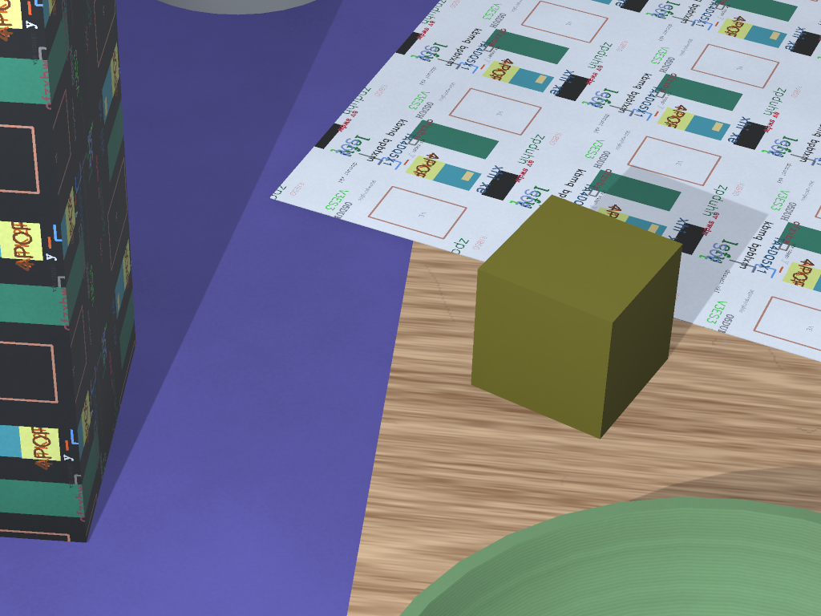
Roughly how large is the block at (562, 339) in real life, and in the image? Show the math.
Physical size ≈ 4.8 cm
Edge pixels: (536, 411), (609, 217)
Size in pixels = sqrt((609 - 536)^2 + (411 - 217)^2) = 207 px
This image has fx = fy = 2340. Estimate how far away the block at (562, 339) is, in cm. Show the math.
Depth = focal length * physical size / size in pixels = 2340 * 4.8 / 207 = 54.3 cm
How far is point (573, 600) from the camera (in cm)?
45.4
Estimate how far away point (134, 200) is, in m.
0.596
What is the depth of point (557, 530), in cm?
45.0
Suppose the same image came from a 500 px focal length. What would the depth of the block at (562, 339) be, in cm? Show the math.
Depth = focal length * physical size / size in pixels = 500 * 4.8 / 207 = 11.6 cm
